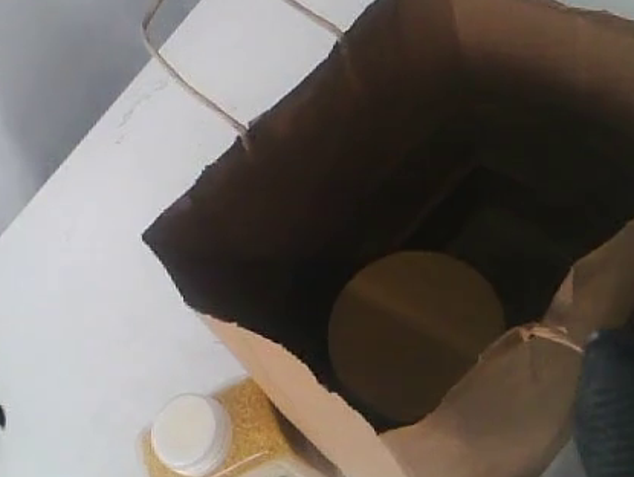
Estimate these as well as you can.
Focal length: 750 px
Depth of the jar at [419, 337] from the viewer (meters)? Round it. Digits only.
0.40
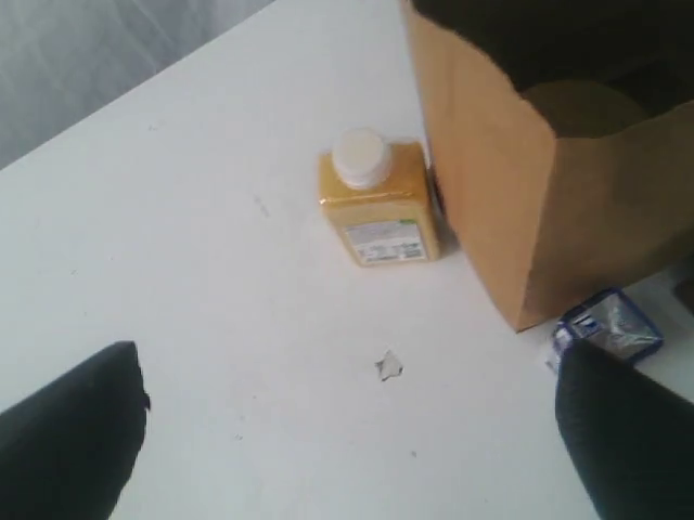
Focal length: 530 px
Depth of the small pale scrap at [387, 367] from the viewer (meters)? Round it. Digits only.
0.45
